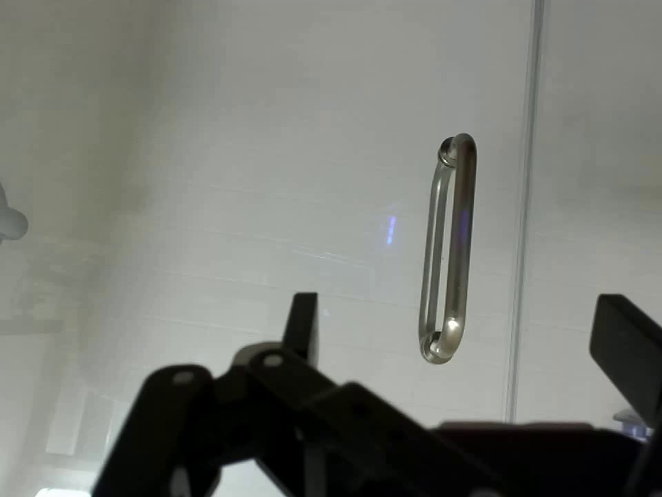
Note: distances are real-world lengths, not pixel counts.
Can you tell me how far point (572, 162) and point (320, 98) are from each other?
2.011ft

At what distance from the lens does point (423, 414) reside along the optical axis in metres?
1.101

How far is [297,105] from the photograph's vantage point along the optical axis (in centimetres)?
119.6

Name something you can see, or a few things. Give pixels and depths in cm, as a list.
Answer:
- short vertical silver bar handle (463, 231): 45.2 cm

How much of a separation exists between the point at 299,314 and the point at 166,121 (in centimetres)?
117.9

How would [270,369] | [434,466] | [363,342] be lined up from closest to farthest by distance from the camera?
[434,466] < [270,369] < [363,342]

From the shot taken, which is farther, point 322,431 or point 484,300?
point 484,300

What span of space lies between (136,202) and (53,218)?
0.602 feet

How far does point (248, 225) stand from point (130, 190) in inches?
11.26

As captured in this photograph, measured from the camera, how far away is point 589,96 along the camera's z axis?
115.2 cm

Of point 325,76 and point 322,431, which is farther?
point 325,76

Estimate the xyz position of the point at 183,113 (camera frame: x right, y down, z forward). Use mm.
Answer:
(-343, -315, 1211)

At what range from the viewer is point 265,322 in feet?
3.770

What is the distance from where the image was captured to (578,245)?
1148 mm

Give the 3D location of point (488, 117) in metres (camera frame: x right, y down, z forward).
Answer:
(0.374, -0.312, 1.177)

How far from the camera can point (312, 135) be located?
1.188 meters

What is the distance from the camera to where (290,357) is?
0.117 metres

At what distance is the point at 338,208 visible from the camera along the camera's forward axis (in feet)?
3.843
